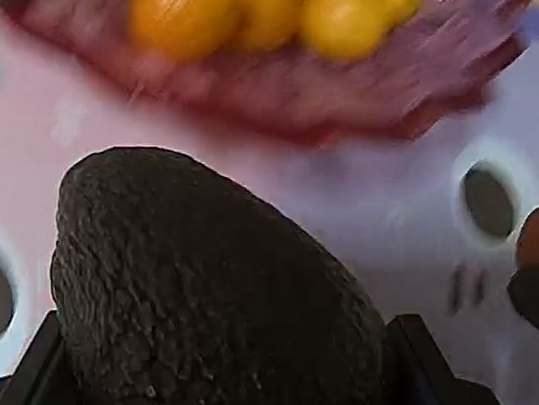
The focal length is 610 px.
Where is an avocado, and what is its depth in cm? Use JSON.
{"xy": [231, 365], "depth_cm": 8.3}
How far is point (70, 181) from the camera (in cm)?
10.4
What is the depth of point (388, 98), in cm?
21.2
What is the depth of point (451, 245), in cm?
27.4
